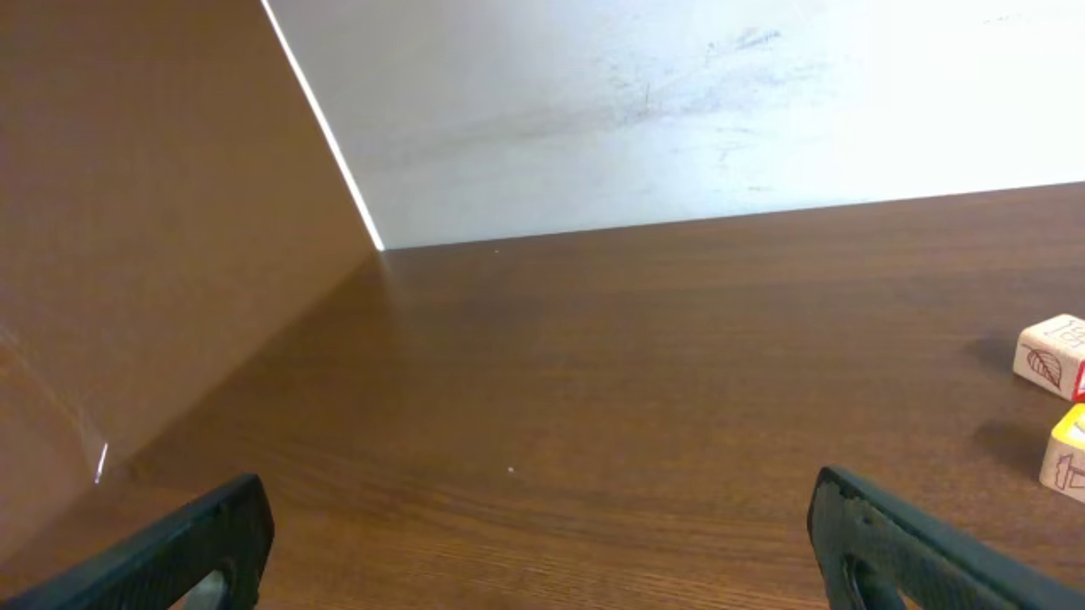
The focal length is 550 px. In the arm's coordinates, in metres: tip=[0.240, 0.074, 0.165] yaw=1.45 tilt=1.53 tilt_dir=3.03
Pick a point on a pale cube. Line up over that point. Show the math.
Pale cube: at (1048, 358)
Spot straight below the gripper: below the image
Error right in the image ≈ 0.240 m
Error up in the image ≈ 0.176 m
Image right, in the arm's axes = (cos(yaw), sin(yaw)) = (cos(1.45), sin(1.45)) = (0.121, 0.993)
Image up, in the arm's axes = (-sin(yaw), cos(yaw)) = (-0.993, 0.121)
Move = error right * image right + error up * image up = 0.240 * (0.121, 0.993) + 0.176 * (-0.993, 0.121) = (-0.146, 0.260) m
Goal = tip + move = (0.240, 0.074) + (-0.146, 0.260) = (0.094, 0.334) m
Distance to move = sqrt((-0.146)^2 + 0.260^2) = 0.298 m
Lined up before moving (within 0.02 m)? 0.298 >= 0.02, so no
